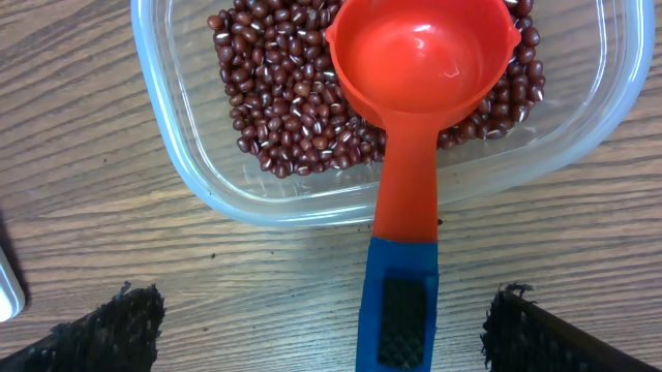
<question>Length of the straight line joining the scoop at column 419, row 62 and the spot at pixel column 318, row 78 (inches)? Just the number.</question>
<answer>1.9</answer>
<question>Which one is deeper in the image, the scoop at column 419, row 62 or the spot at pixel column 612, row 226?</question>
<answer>spot at pixel column 612, row 226</answer>
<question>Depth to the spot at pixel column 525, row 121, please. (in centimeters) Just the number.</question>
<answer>17.0</answer>
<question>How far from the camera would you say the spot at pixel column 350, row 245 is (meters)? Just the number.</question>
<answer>0.194</answer>
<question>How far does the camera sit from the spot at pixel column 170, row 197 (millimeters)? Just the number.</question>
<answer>205</answer>
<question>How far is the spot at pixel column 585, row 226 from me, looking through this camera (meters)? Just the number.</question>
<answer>0.174</answer>
